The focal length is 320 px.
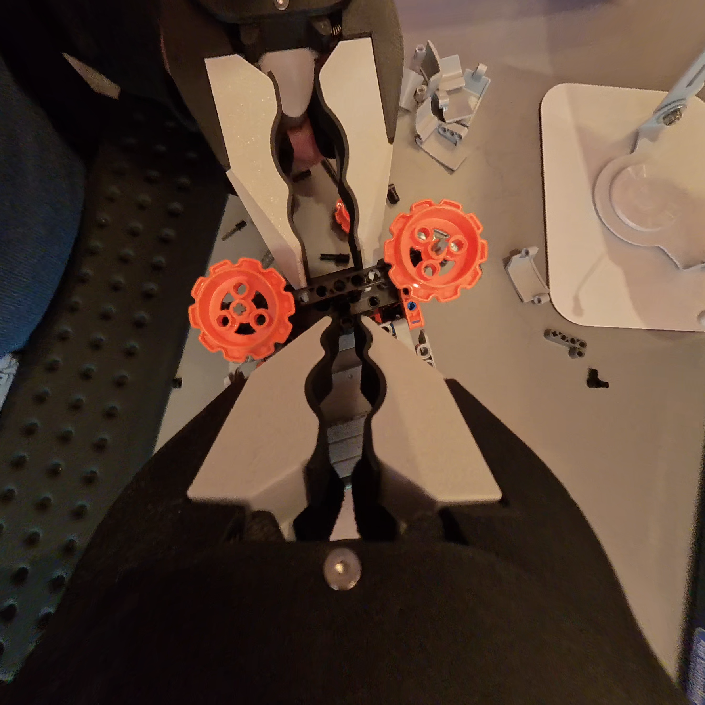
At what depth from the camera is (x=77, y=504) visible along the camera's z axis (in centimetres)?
20.7

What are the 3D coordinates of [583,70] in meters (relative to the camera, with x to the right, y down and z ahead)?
(0.218, -0.266, 0.300)

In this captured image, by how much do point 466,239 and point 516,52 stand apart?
1.025 feet

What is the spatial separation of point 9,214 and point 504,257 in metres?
0.331

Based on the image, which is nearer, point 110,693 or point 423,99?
point 110,693

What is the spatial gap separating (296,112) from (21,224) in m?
0.166

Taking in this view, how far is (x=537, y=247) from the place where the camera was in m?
0.254

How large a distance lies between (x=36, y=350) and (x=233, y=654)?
0.271 metres

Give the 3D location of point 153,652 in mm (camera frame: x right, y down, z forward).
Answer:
(-26, 39, 41)

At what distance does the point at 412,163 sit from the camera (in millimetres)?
277

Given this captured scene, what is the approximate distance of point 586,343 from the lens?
0.261 m

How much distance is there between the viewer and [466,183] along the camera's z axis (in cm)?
27.9

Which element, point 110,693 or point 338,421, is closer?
point 110,693

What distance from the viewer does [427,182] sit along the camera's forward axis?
0.276 meters

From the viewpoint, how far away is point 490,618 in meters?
0.046

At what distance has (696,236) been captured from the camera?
28.2 centimetres

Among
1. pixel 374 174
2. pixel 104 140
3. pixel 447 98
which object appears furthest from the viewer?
pixel 447 98

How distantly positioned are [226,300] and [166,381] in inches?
3.71

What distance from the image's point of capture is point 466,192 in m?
0.278

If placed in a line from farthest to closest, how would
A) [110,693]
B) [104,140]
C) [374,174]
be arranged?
[104,140]
[374,174]
[110,693]

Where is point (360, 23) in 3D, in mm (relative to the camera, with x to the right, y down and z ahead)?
(3, -135, 129)

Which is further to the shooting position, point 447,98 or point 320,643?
point 447,98

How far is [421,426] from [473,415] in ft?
0.049
